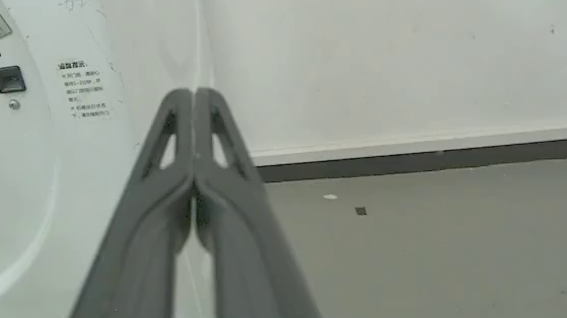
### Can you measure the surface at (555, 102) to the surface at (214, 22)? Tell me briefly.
My estimate is 61.6 cm.

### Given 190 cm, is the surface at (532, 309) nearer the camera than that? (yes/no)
Yes

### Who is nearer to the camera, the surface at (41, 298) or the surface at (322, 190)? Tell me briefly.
That would be the surface at (41, 298).

